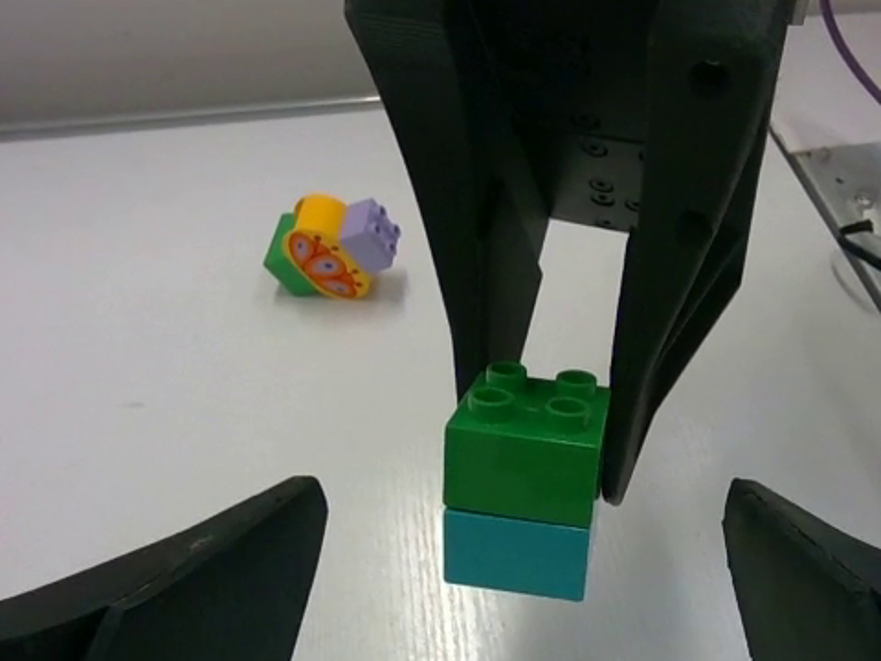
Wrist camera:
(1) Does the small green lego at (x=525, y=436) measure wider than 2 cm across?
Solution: Yes.
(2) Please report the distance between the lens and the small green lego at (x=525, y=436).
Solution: Approx. 15 cm.
